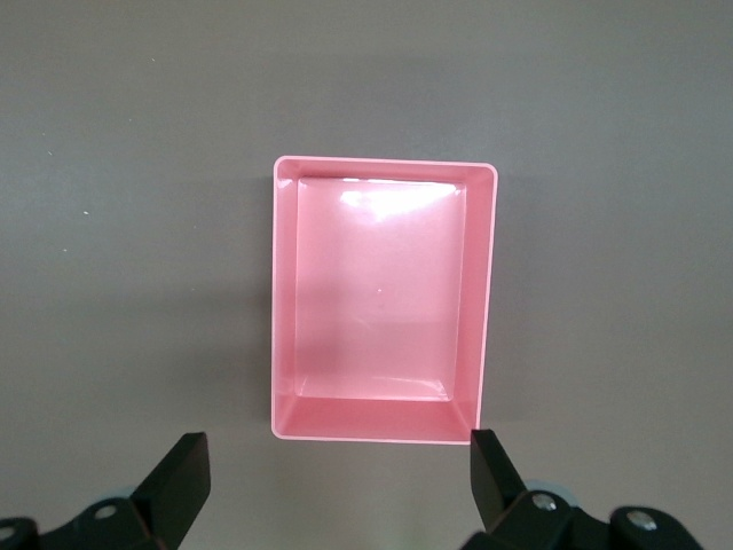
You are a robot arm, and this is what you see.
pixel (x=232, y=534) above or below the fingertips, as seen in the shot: below
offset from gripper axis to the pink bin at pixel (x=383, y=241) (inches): right by 1.3, up by 2.3
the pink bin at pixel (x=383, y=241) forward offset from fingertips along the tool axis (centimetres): 42.7
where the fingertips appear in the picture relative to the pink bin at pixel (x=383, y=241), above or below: below
